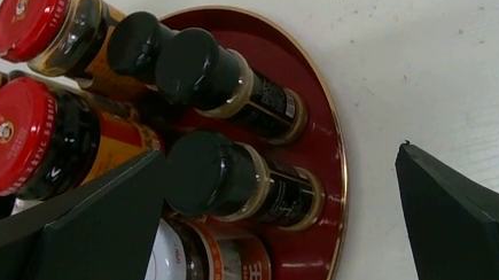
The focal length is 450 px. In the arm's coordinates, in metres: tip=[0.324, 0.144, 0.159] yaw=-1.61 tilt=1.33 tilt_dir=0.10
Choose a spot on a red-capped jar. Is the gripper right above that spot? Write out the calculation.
Red-capped jar: pixel (53, 23)
Spot straight below the gripper: (409, 217)
Error right in the picture ≈ -0.154 m
Error up in the picture ≈ 0.105 m
Picture right, in the arm's axes = (cos(yaw), sin(yaw)) = (cos(-1.61), sin(-1.61)) = (-0.039, -0.999)
Picture up, in the arm's axes = (-sin(yaw), cos(yaw)) = (0.999, -0.039)
Move = error right × picture right + error up × picture up = -0.154 × (-0.039, -0.999) + 0.105 × (0.999, -0.039) = (0.111, 0.150) m
New position = tip + move = (0.324, 0.144) + (0.111, 0.150) = (0.435, 0.294) m
Length of the move = √(0.111² + 0.150²) = 0.187 m
Lined up (within 0.02 m)? 0.187 ≥ 0.02, so no
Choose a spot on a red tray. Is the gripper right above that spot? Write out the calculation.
Red tray: pixel (305, 256)
Spot straight below the gripper: (409, 217)
Error right in the picture ≈ -0.066 m
Error up in the picture ≈ -0.018 m
Picture right, in the arm's axes = (cos(yaw), sin(yaw)) = (cos(-1.61), sin(-1.61)) = (-0.039, -0.999)
Picture up, in the arm's axes = (-sin(yaw), cos(yaw)) = (0.999, -0.039)
Move = error right × picture right + error up × picture up = -0.066 × (-0.039, -0.999) + (-0.018) × (0.999, -0.039) = (-0.015, 0.067) m
New position = tip + move = (0.324, 0.144) + (-0.015, 0.067) = (0.309, 0.211) m
Length of the move = √((-0.015)² + 0.067²) = 0.069 m
Lined up (within 0.02 m)? 0.069 ≥ 0.02, so no
